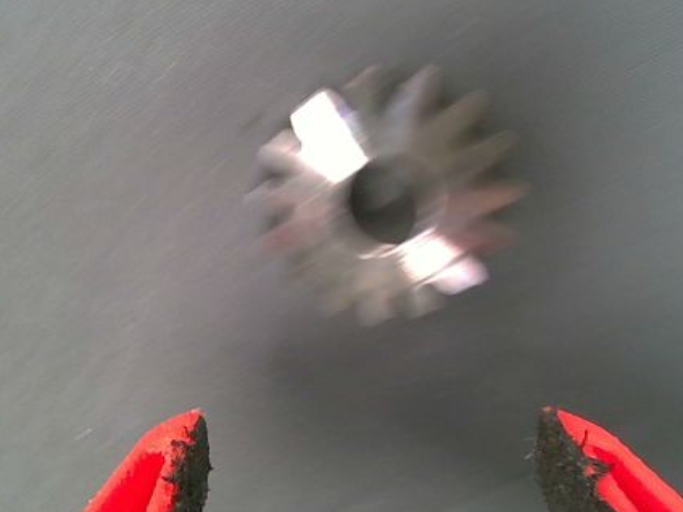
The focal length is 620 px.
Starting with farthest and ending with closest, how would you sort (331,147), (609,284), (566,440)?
(609,284) > (331,147) > (566,440)

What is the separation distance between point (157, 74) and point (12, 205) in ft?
0.13

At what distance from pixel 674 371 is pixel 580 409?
22 millimetres

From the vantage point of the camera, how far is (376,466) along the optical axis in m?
0.15

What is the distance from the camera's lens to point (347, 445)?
0.15 m

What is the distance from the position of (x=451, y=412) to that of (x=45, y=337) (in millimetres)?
93

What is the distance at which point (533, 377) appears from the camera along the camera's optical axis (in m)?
0.14

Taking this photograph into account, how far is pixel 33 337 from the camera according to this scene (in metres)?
0.13

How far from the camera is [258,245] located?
0.419 ft

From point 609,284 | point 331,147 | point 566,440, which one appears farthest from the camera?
point 609,284

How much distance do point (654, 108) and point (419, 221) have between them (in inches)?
1.99

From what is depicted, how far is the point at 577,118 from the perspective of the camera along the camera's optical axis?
0.397ft

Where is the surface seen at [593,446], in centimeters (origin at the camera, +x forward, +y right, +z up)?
(8.0, 3.2, -2.5)

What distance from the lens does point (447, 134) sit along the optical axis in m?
0.11

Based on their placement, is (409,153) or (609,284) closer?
(409,153)

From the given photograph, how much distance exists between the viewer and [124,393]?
139 mm

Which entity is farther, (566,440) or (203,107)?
(203,107)

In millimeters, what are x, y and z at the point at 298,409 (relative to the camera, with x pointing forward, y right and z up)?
(142, -10, -36)

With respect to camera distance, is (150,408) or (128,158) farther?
(150,408)

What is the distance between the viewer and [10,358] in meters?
0.14

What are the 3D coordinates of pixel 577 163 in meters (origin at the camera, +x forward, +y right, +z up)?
(0.124, 0.046, 0.018)

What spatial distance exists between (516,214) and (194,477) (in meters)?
0.08

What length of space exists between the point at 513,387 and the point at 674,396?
38 millimetres
